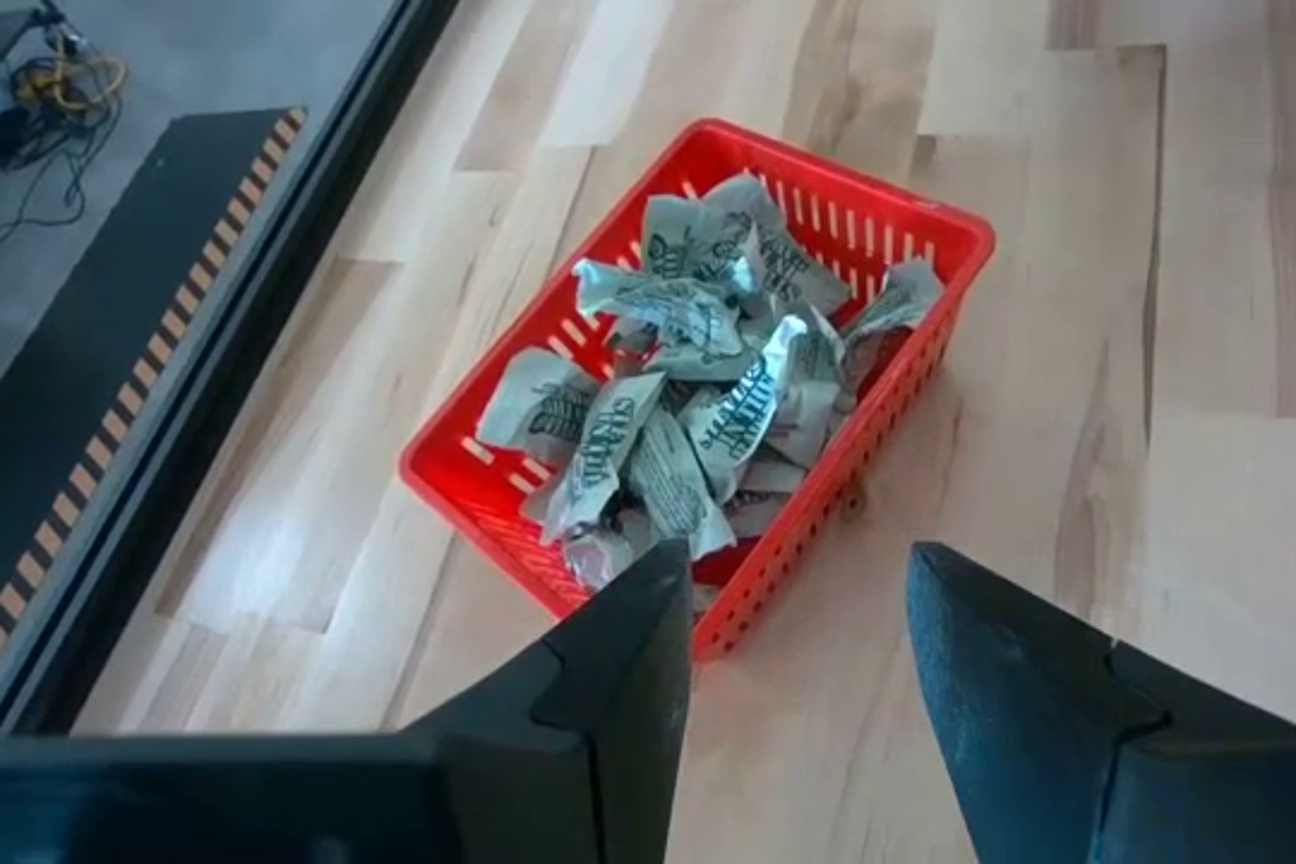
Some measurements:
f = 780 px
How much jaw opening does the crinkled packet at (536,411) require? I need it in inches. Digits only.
1.1
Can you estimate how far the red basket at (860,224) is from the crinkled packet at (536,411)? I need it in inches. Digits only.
4.5
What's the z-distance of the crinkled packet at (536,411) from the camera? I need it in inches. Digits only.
9.2
